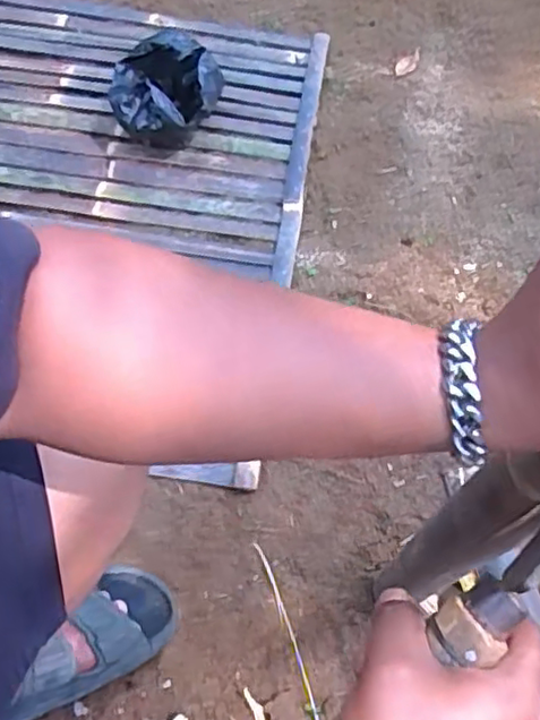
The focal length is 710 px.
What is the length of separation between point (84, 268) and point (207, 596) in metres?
0.610

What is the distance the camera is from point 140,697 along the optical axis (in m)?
0.757

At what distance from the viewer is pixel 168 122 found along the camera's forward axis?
43.29 inches

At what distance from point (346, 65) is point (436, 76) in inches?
6.61

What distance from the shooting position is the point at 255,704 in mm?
745

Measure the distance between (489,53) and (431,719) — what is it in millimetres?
1334

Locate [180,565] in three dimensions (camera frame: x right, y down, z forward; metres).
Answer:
(-0.103, 0.238, 0.824)

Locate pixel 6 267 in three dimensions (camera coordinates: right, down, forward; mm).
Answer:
(-98, -34, 267)

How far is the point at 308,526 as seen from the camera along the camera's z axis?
0.855 m

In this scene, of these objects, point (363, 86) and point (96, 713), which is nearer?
point (96, 713)

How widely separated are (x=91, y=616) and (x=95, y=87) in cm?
86.5

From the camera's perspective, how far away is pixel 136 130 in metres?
1.133

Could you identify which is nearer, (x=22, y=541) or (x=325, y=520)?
(x=22, y=541)

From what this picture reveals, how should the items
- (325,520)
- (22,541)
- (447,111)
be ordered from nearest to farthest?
(22,541) < (325,520) < (447,111)

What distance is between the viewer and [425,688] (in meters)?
0.280

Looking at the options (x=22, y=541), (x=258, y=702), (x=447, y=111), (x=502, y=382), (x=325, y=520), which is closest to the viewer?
(x=502, y=382)

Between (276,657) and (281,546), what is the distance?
0.123m

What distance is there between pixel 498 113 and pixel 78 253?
1.149 meters

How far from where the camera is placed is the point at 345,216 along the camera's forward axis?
3.634 feet

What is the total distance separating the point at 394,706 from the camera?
27.7 centimetres

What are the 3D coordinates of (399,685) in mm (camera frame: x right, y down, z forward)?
(51, 129, 281)

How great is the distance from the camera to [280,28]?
134.2cm
